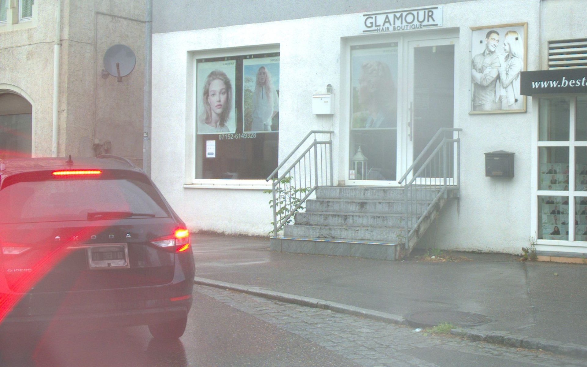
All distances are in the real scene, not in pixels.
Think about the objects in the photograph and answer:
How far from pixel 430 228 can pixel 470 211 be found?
1.07 m

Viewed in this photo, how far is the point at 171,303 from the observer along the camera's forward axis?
7369 millimetres

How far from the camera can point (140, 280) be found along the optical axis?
289 inches

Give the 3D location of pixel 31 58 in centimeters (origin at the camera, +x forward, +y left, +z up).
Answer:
(2189, 545, 251)

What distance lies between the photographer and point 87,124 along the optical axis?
69.7ft

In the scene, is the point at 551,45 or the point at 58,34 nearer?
the point at 551,45

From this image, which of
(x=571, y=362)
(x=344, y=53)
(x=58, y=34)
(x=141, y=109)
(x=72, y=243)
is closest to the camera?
(x=72, y=243)

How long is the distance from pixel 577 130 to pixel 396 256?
10.5 feet

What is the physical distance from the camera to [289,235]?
684 inches

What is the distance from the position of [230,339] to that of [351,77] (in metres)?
9.00

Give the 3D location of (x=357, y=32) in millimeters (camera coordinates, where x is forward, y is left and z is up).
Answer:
(16550, -1047, 2309)

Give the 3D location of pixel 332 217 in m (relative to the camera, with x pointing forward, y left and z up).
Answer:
(15.42, -0.60, -0.56)

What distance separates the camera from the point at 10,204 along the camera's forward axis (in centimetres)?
721

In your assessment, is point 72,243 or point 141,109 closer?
point 72,243

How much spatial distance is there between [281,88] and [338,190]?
8.60ft

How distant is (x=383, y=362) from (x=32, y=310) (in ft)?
8.61

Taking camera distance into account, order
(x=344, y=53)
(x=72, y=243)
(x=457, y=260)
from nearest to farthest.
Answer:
(x=72, y=243) < (x=457, y=260) < (x=344, y=53)

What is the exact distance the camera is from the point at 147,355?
24.0ft

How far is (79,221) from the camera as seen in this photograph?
7247mm

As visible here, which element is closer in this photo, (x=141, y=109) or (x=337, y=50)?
(x=337, y=50)

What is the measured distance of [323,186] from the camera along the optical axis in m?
16.8

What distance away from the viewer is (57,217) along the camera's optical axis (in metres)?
7.22

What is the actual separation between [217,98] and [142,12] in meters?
4.91
